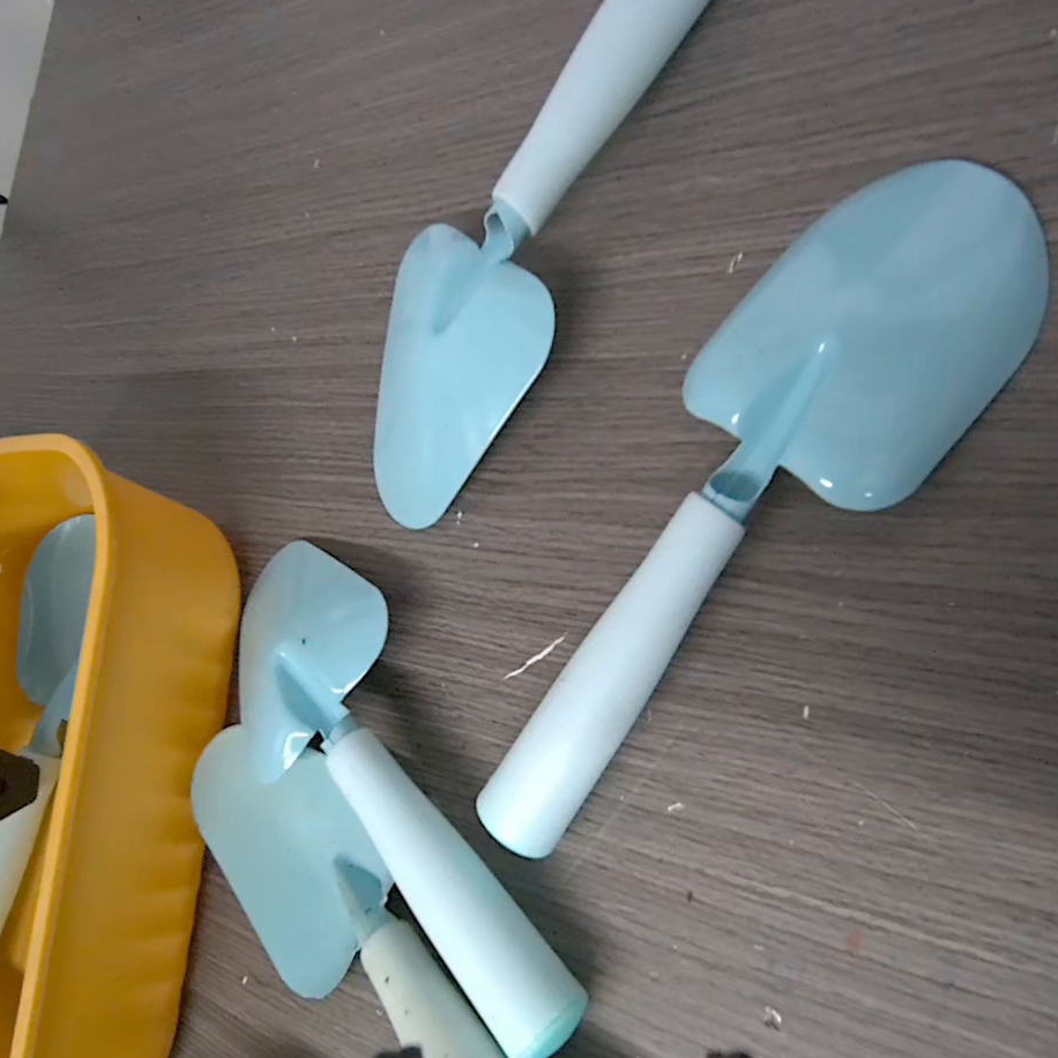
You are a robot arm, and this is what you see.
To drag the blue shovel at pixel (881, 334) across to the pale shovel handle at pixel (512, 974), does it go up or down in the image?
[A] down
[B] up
A
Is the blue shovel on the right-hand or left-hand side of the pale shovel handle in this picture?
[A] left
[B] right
B
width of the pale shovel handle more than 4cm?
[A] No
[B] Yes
A
